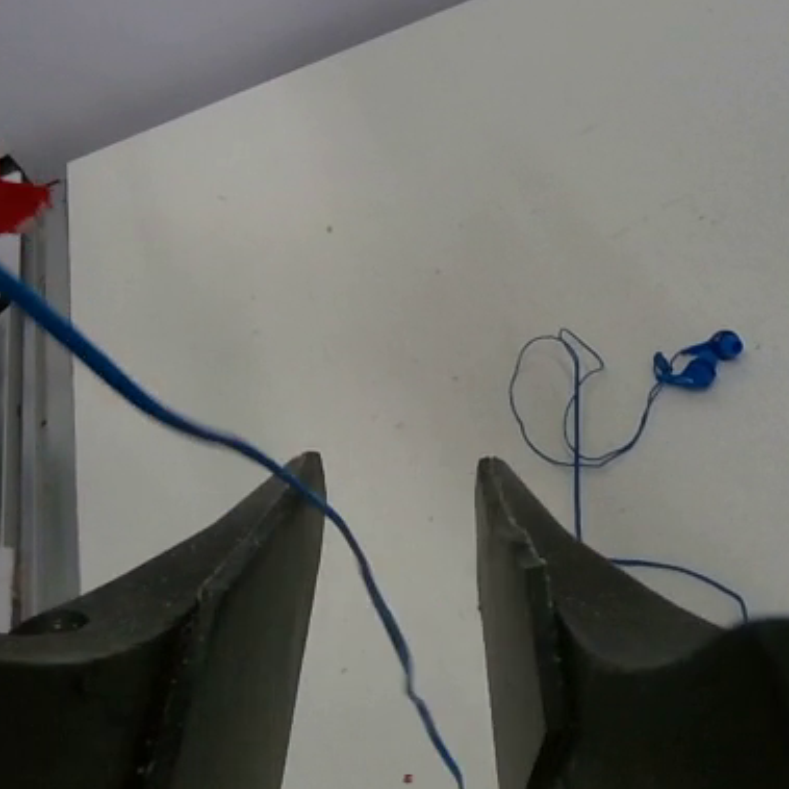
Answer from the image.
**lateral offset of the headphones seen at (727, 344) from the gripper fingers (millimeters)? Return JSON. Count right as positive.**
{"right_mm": 165}

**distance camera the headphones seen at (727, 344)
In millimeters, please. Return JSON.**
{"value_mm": 445}

